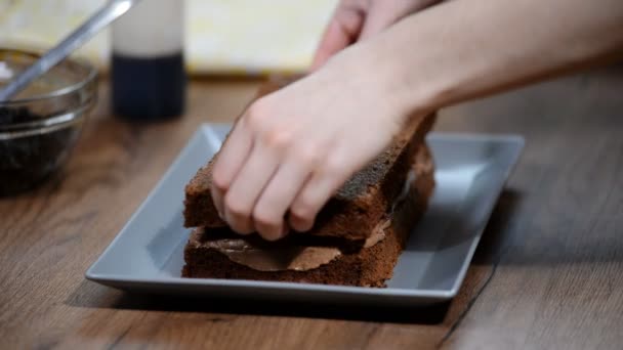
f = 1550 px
**What's the depth to the gray rectangular plate? No need to be exact. Say it as you would aloud.**
thirty-five inches

**What's the camera depth reading for the chocolate cake @ (345,200)? No need to be exact. Say it as you would aloud.**
thirty-three inches

**does point (139,18) sit closer to the lens than point (526,269) does
Answer yes or no.**
no

**How far does point (590,148) lie from the point of view of this shot? No need to be exact. Say it as you would aloud.**
forty-four inches

**Say how far the gray rectangular plate @ (412,271) is from the chocolate cake @ (345,200). No need to be exact. Say it as you would aloud.**
three inches

**Please tell me the depth of point (64,147) as seen from the camera. No need to be exact. Say it as you would aloud.**
forty-one inches

**what's the real distance point (526,269) to point (590,148)
No need to be exact. Say it as you would aloud.**
ten inches

